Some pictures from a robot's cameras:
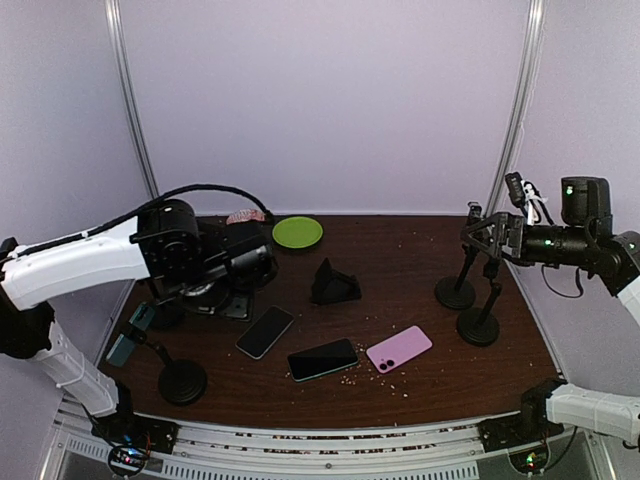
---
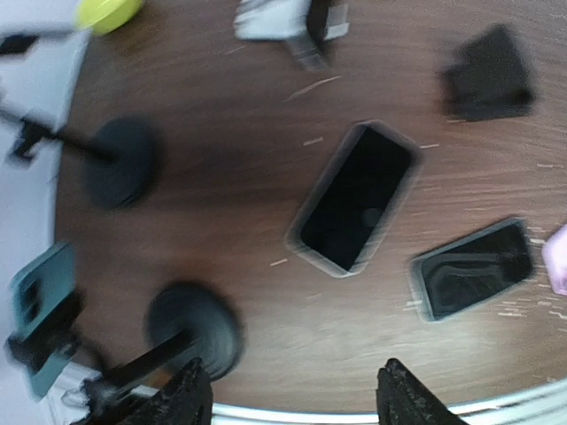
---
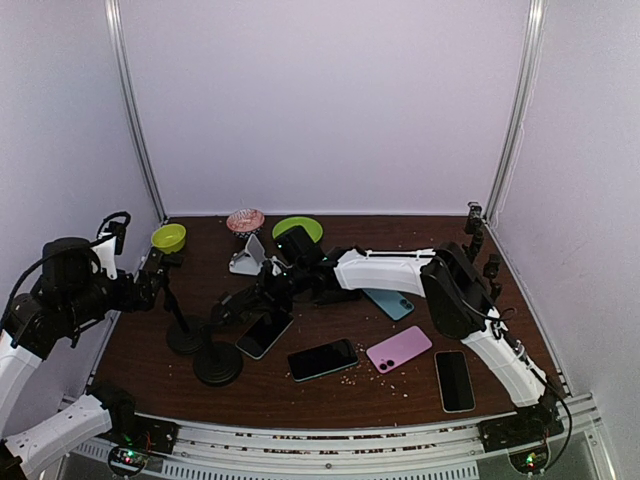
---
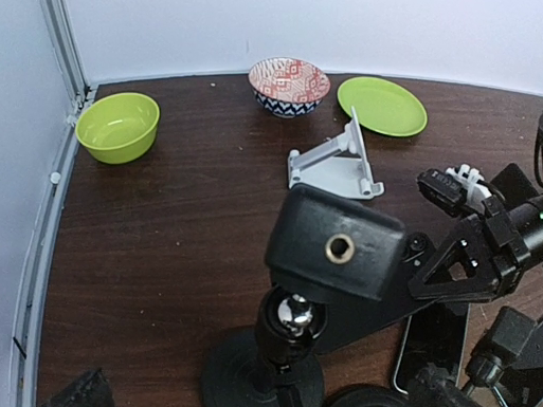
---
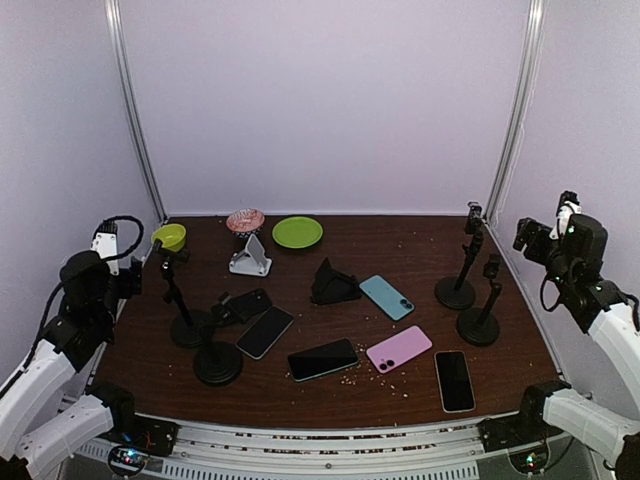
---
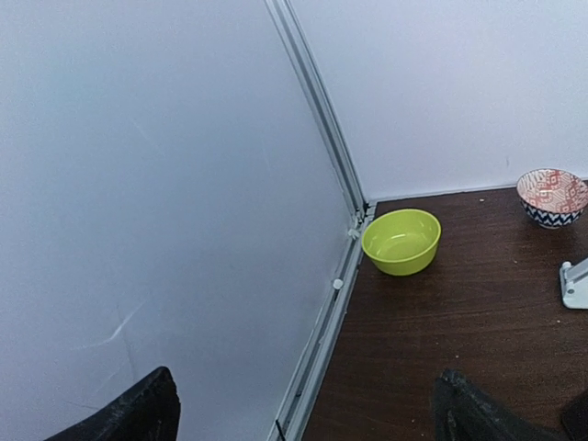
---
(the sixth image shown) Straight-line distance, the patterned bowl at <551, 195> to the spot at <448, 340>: 11.9 in.
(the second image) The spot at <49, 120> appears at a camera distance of 13.3 in.
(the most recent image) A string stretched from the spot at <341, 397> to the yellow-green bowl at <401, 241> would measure 9.8 in.
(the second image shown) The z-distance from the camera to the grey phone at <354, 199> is 11.1 in.
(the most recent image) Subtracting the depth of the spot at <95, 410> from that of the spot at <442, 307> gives 7.2 in.
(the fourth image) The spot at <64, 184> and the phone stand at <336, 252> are 17.5 in apart.
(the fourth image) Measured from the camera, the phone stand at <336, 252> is 3.6 in away.
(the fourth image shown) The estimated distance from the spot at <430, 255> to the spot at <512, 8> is 24.6 in.
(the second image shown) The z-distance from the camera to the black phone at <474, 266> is 10.4 in.
